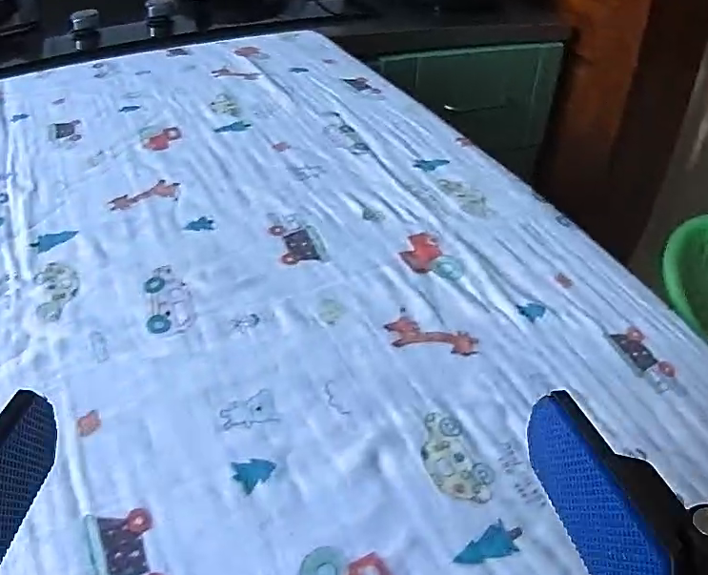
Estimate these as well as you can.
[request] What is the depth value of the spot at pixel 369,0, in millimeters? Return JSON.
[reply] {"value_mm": 866}
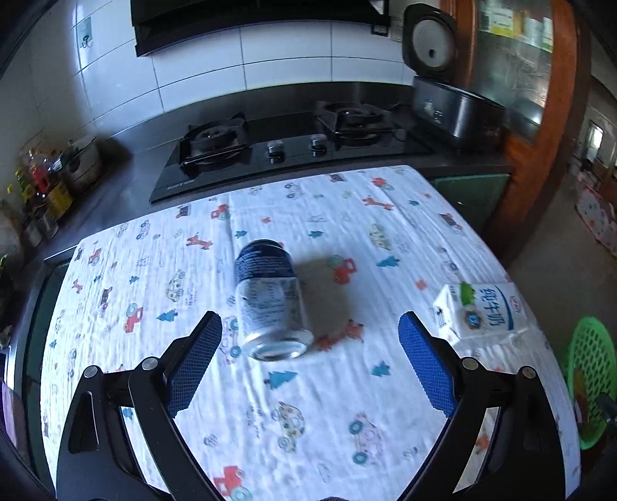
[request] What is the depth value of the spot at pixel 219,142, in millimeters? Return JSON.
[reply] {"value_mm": 562}
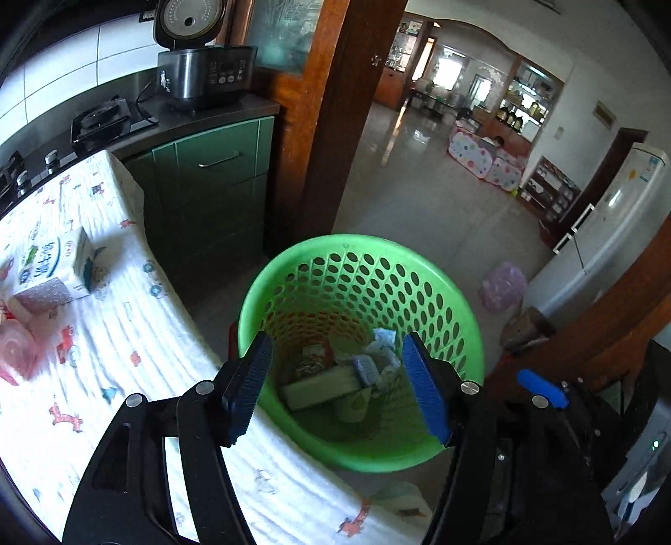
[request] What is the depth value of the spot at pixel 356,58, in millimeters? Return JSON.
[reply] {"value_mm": 562}
